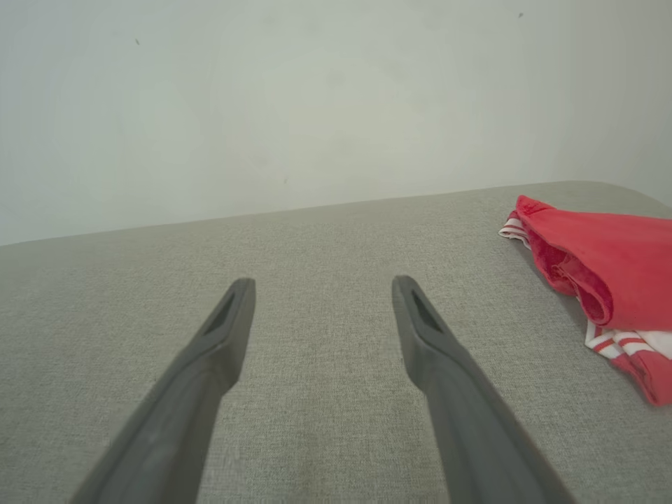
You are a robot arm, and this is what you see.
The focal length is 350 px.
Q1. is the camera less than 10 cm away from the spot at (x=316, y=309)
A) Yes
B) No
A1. B

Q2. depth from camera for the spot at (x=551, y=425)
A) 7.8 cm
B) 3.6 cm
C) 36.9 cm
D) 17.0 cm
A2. D

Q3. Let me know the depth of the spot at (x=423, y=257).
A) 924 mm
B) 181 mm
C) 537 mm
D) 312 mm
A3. D

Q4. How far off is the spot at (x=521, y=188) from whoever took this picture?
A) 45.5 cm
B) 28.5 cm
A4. A

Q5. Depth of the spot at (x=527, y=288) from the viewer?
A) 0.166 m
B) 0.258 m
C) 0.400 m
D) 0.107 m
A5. B

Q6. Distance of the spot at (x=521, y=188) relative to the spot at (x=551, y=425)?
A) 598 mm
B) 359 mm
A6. B

